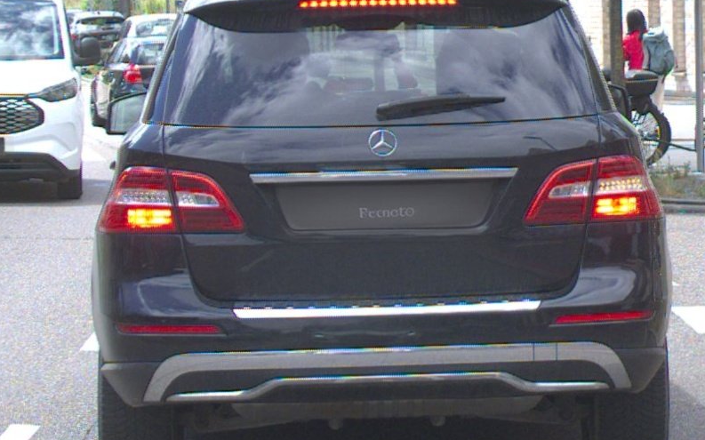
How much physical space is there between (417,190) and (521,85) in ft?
2.18

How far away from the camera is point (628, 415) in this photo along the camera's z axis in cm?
976

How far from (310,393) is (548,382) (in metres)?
0.72

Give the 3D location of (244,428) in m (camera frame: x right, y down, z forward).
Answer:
(-0.36, 0.68, 10.16)

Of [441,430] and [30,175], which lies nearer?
[441,430]

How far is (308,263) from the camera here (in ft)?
30.7

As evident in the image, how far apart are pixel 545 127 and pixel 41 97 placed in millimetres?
18108

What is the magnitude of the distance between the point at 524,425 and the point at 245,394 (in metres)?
0.93

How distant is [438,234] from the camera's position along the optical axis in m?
9.37

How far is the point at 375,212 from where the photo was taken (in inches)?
369

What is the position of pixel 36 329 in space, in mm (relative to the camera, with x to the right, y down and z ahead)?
(-1669, 573, 16235)

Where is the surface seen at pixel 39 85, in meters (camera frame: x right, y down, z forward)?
(-2.79, -1.19, 27.36)

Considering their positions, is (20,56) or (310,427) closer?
(310,427)

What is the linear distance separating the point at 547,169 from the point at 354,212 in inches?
23.8

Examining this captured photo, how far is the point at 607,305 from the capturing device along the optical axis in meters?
9.32

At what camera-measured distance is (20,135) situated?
89.4ft

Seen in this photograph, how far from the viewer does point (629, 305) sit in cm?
937

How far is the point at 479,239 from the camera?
30.9ft

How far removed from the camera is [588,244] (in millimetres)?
9354

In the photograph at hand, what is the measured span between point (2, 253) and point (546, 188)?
12.3 meters

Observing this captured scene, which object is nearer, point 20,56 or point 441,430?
point 441,430
